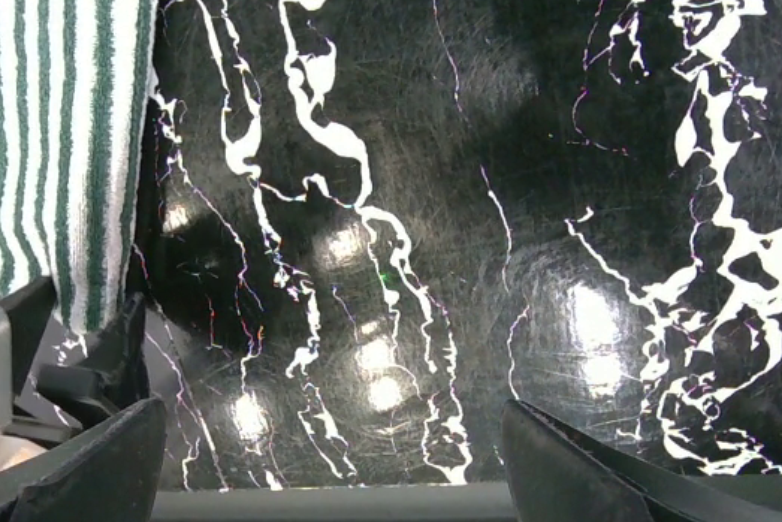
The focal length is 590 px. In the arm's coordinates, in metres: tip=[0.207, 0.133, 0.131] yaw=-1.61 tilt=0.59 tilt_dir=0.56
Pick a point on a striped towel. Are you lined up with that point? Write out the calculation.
Striped towel: at (0, 86)
Spot straight below the gripper: (433, 284)
Error right in the picture ≈ -0.198 m
Error up in the picture ≈ 0.082 m
Picture right, in the arm's axes = (cos(yaw), sin(yaw)) = (cos(-1.61), sin(-1.61)) = (-0.039, -0.999)
Picture up, in the arm's axes = (-sin(yaw), cos(yaw)) = (0.999, -0.039)
Move = error right · picture right + error up · picture up = -0.198 · (-0.039, -0.999) + 0.082 · (0.999, -0.039) = (0.090, 0.195) m
Target = tip + move = (0.207, 0.133) + (0.090, 0.195) = (0.297, 0.328) m
Distance to move = √(0.090² + 0.195²) = 0.215 m
Lined up (within 0.02 m)? 0.215 ≥ 0.02, so no
